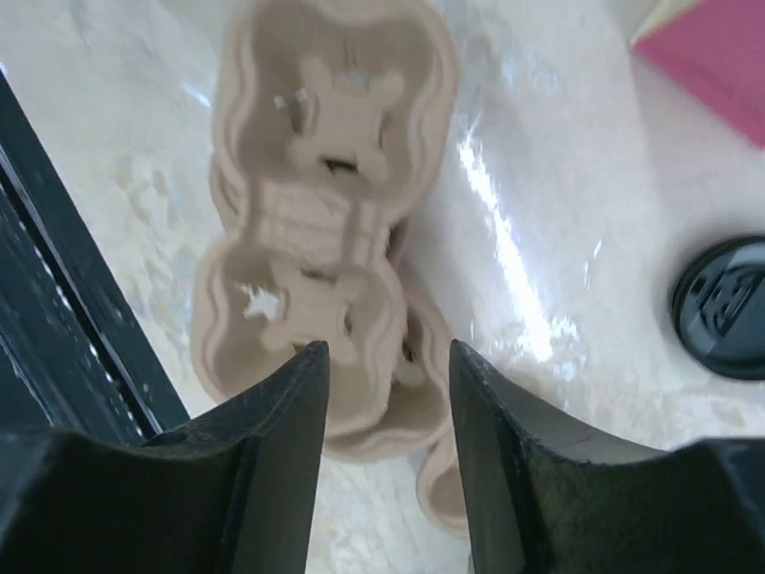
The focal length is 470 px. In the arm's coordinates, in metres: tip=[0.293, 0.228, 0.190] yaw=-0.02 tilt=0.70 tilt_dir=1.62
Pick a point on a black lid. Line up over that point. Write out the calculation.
Black lid: at (718, 301)
Spot straight below the gripper: (399, 300)
Offset right in the image ≈ 0.198 m
Offset up in the image ≈ -0.014 m
Image right, in the arm's axes = (cos(yaw), sin(yaw)) = (cos(-0.02), sin(-0.02)) = (1.000, -0.020)
Image up, in the arm's axes = (-sin(yaw), cos(yaw)) = (0.020, 1.000)
Move = offset right × image right + offset up × image up = 0.198 × (1.000, -0.020) + (-0.014) × (0.020, 1.000) = (0.198, -0.018) m
New position = tip + move = (0.293, 0.228) + (0.198, -0.018) = (0.491, 0.210) m
Distance to move = √(0.198² + (-0.018)²) = 0.199 m
Lined up before the move (within 0.02 m)? 0.199 ≥ 0.02, so no
